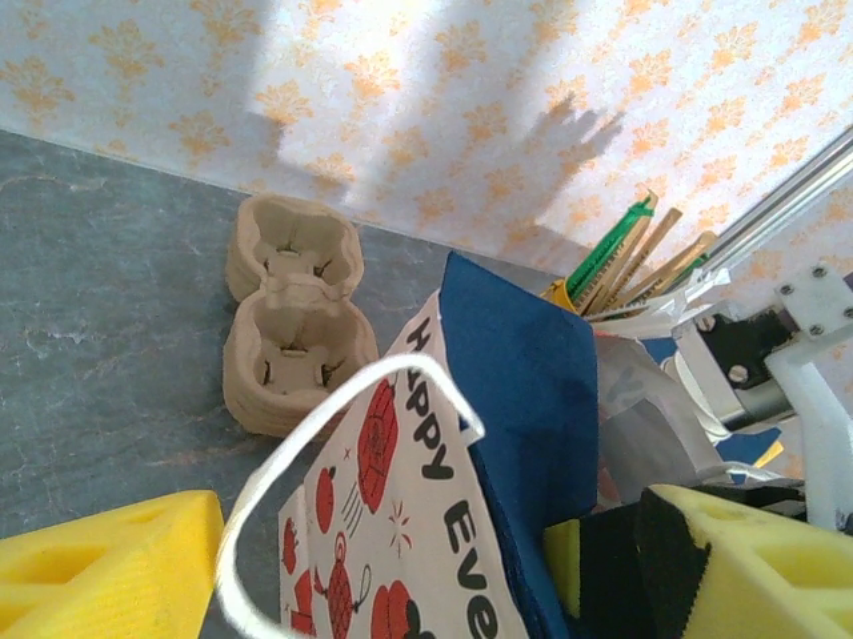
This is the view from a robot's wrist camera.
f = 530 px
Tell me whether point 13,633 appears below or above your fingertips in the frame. Point 13,633 appears below the fingertips in the frame.
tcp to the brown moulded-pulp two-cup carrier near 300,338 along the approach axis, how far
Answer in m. Still 0.303 m.
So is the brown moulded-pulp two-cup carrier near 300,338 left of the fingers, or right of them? Left, I think.
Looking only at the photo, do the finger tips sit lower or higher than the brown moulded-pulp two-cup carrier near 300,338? In the photo, the finger tips appear lower than the brown moulded-pulp two-cup carrier near 300,338.
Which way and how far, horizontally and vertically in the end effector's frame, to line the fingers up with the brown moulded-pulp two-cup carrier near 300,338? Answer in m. Shift 0.102 m to the left and 0.125 m down.
